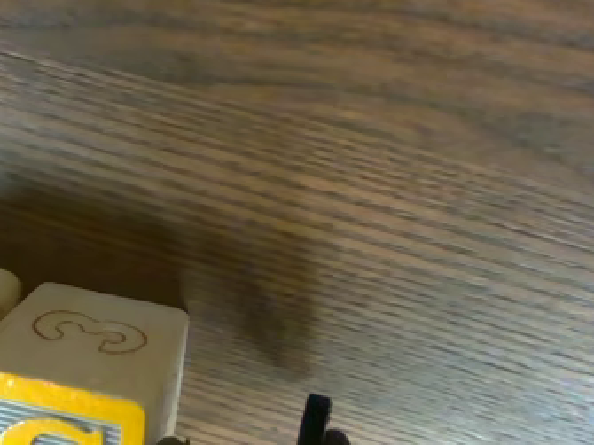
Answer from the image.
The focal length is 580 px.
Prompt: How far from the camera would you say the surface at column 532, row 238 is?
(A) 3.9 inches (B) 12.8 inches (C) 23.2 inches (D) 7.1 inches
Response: A

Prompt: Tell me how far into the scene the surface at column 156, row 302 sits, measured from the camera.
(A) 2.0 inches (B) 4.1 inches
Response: B

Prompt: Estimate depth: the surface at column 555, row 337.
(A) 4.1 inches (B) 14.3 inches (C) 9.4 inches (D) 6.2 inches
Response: A

